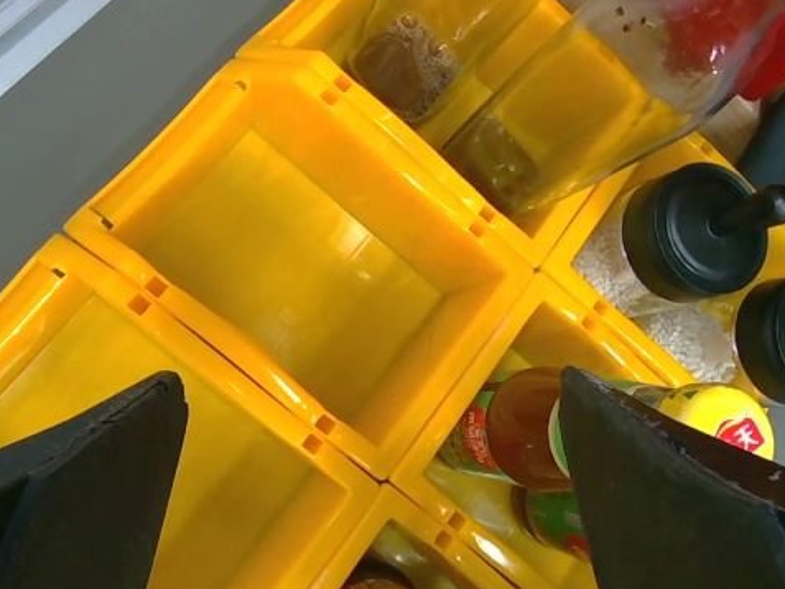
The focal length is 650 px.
[request] Grasp planning: width of the jar lid at pixel (x=695, y=227), in inches? Number only.
[reply] 2.6
